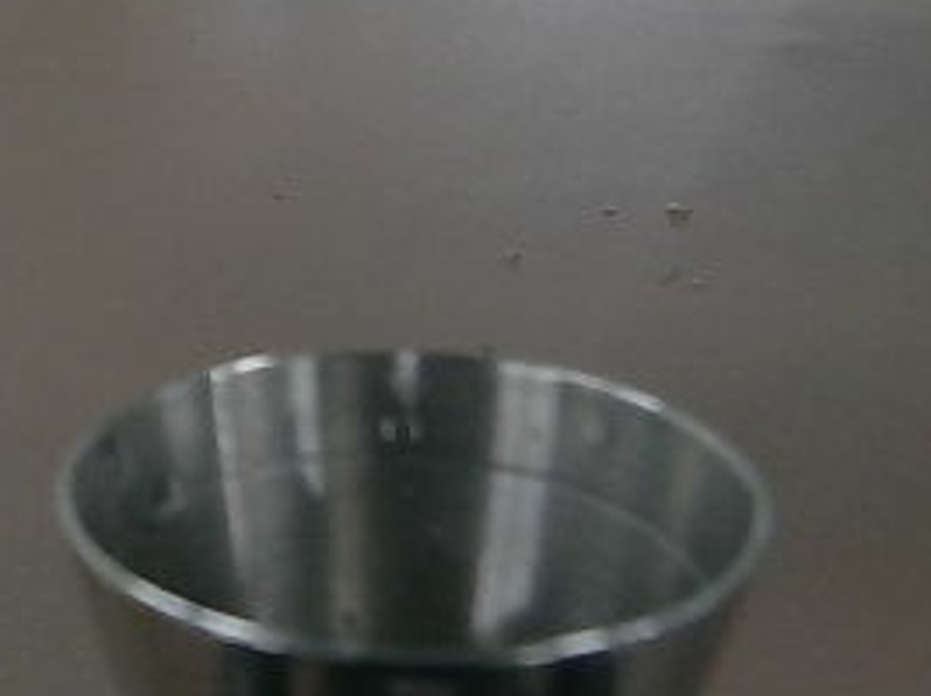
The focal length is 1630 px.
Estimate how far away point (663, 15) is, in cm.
76.3
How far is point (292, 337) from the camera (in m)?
0.514
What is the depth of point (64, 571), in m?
0.414
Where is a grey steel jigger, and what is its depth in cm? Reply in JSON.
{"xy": [411, 599], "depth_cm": 12.6}
